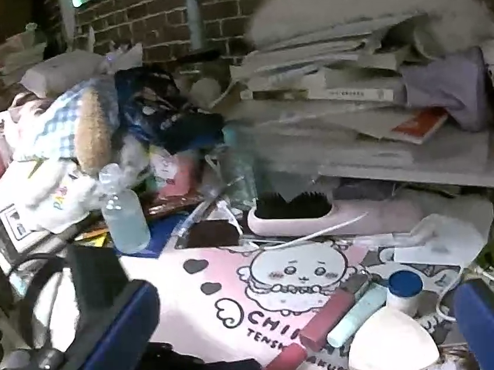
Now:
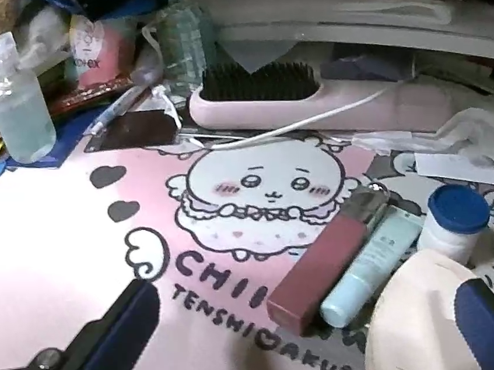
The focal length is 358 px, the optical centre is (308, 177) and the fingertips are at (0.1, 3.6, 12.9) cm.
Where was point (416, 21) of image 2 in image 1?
[392, 162]
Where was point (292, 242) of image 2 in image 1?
[314, 305]
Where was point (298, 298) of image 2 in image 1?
[314, 334]
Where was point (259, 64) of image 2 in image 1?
[293, 195]
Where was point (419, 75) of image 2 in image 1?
[399, 192]
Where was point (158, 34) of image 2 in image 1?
[219, 162]
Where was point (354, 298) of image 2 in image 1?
[345, 333]
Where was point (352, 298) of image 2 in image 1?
[344, 332]
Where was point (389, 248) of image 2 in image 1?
[367, 306]
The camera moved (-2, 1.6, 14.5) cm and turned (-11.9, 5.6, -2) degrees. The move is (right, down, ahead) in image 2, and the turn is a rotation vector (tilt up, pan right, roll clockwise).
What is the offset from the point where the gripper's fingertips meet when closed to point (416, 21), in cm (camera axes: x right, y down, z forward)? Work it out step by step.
Match in image 1: (392, 162)
Lens distortion: too large to triangulate
Depth ≈ 21.5 cm
Right of the camera ≈ 7.2 cm
Down from the camera ≈ -10.5 cm
From the fingertips = (right, down, depth) − fingertips = (7.2, -10.5, 21.5) − (0.1, 3.6, 12.9) = (7.1, -14.1, 8.6) cm
Between the fingers? no
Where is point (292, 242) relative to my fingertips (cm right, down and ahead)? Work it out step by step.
Match in image 1: (314, 305)
Lens distortion: too large to triangulate
Depth ≈ 18.4 cm
Right of the camera = (x − centre x) × depth ÷ focal length = (292 − 308) × 18.4 ÷ 358 = -0.8 cm
Down from the camera = (y − centre y) × depth ÷ focal length = (242 − 177) × 18.4 ÷ 358 = 3.3 cm
From the fingertips = (right, down, depth) − fingertips = (-0.8, 3.3, 18.4) − (0.1, 3.6, 12.9) = (-0.9, -0.3, 5.5) cm
Between the fingers? no
